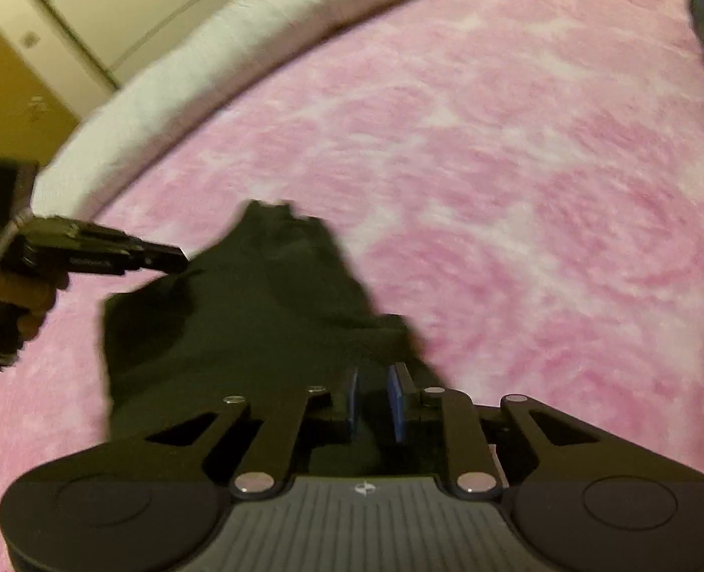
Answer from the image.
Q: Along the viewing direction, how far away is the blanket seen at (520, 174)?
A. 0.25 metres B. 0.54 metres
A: A
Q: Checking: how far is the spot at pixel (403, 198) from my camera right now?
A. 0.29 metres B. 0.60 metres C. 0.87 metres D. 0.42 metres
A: A
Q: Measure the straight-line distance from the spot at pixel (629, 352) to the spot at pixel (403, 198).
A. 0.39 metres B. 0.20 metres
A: B
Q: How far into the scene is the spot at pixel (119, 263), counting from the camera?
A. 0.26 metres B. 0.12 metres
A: A
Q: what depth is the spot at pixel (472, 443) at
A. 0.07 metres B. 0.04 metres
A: A
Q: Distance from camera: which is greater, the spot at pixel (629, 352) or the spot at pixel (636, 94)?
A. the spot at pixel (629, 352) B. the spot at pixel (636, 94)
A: B
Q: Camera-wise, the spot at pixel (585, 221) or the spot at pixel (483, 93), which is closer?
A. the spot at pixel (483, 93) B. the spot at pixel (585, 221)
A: B
